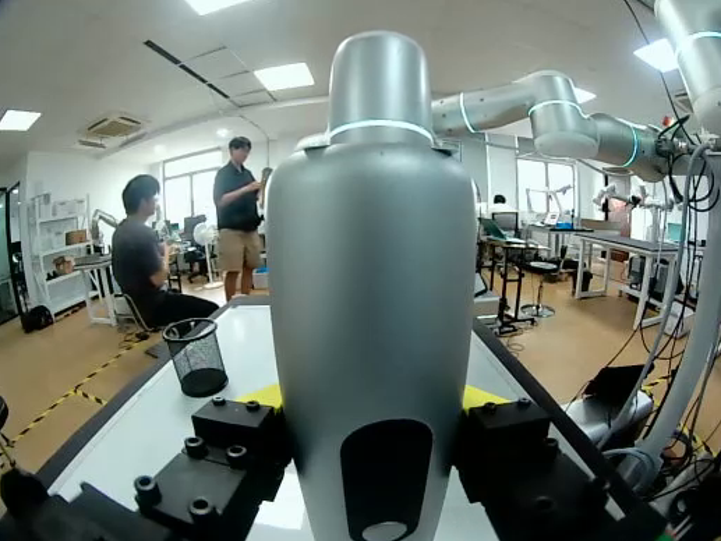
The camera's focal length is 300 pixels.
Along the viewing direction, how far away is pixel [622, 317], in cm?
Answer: Roughly 208.5 cm.
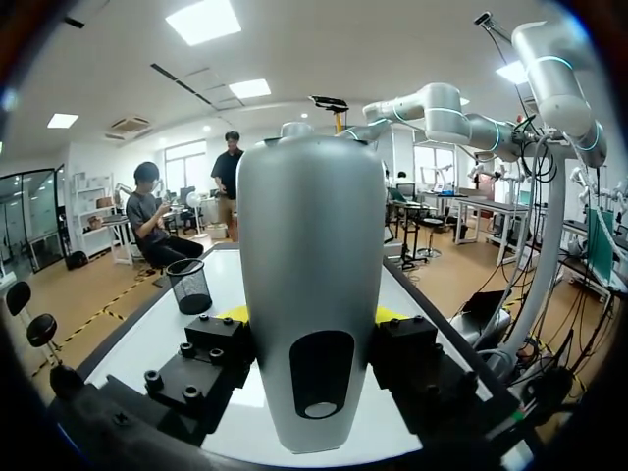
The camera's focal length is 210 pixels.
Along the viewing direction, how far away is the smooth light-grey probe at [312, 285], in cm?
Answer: Roughly 6.6 cm.
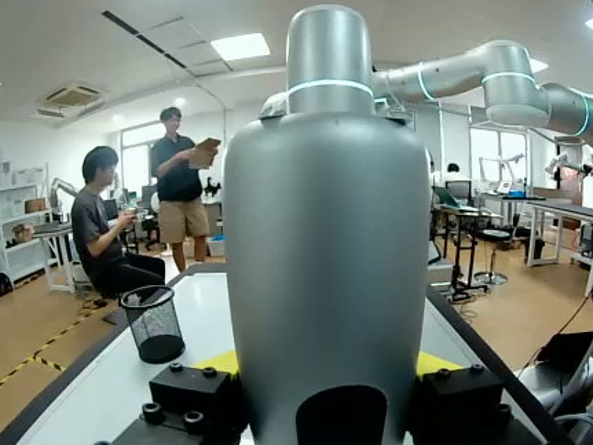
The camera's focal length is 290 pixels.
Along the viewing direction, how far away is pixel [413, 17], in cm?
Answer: Roughly 218.7 cm.
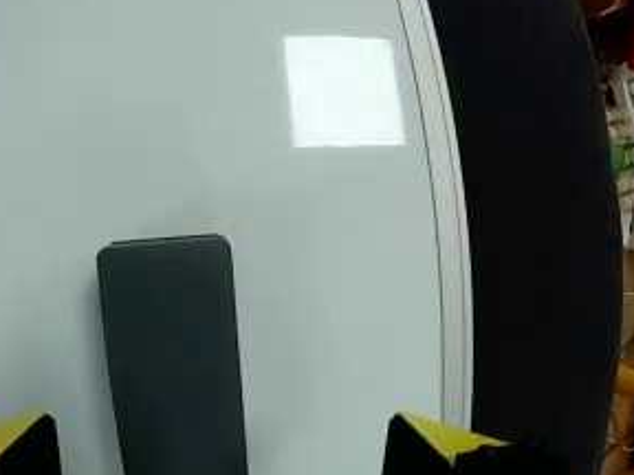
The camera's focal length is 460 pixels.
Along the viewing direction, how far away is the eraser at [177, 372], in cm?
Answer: Roughly 15.0 cm.
